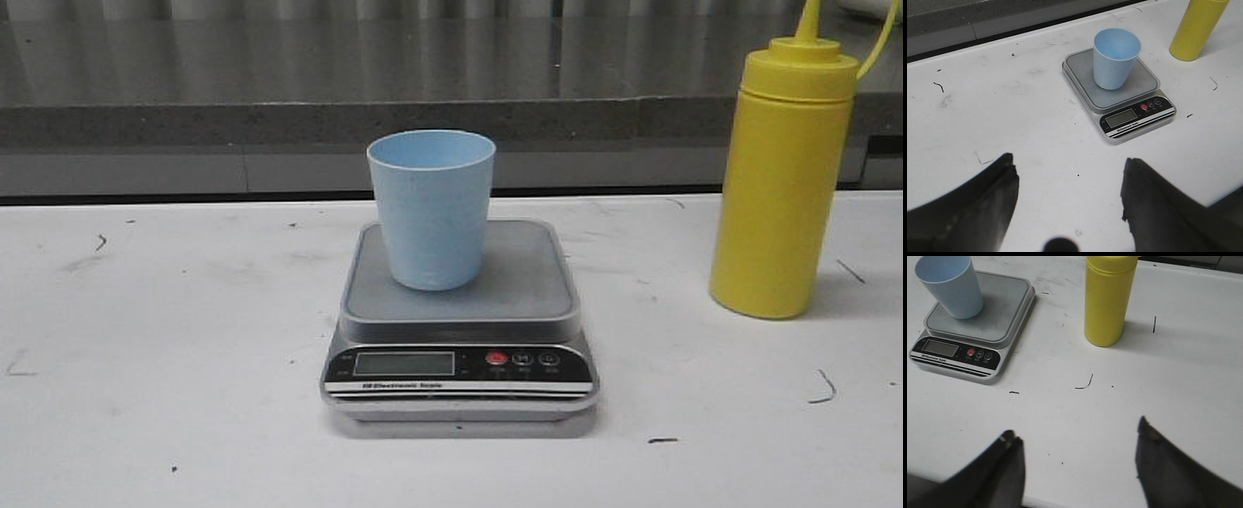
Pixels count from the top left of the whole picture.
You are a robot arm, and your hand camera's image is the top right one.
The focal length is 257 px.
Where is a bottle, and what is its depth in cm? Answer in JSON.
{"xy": [1195, 26], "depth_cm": 50.1}
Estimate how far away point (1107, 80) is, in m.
0.431
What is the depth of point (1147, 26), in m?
0.636
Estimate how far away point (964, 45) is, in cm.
56.1
